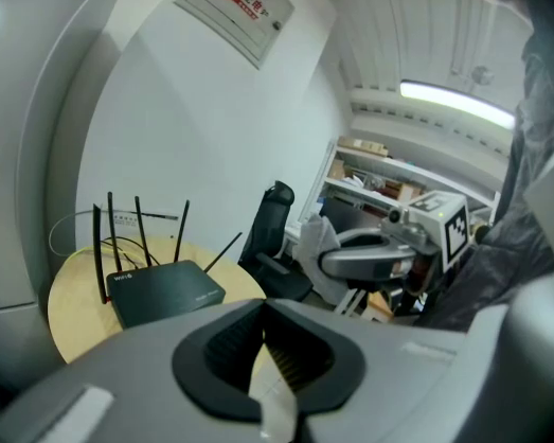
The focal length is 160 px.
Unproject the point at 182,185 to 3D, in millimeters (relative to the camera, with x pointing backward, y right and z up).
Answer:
(-576, -380, 147)

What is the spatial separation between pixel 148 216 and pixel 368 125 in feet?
9.565

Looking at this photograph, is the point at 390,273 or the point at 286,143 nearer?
the point at 390,273

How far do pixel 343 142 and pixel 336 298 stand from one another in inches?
82.07

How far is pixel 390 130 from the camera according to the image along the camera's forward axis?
1.976 meters

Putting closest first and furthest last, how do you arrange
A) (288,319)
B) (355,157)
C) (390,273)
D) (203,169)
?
(288,319) → (390,273) → (203,169) → (355,157)

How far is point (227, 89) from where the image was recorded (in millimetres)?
537

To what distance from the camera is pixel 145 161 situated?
16.97 inches

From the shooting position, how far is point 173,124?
0.451 metres

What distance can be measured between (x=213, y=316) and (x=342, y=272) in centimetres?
11.8

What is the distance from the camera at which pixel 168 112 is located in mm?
421

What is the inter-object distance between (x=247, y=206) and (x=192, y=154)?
430mm

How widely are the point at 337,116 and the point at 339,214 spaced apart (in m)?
1.267

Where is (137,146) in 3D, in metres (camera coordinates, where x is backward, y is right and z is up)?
(-0.390, -0.457, 0.255)

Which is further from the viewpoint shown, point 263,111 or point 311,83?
point 311,83

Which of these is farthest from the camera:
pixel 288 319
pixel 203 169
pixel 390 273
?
pixel 203 169

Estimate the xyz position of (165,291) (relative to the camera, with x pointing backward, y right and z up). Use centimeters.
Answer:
(-27.9, -23.7, -15.3)

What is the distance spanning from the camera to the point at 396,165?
58.63 inches

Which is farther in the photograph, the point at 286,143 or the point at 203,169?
the point at 286,143

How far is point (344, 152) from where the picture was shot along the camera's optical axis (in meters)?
1.802

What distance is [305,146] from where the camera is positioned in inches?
59.28

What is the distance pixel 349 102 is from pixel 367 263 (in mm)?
2693

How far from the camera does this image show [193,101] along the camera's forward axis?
1.527 ft
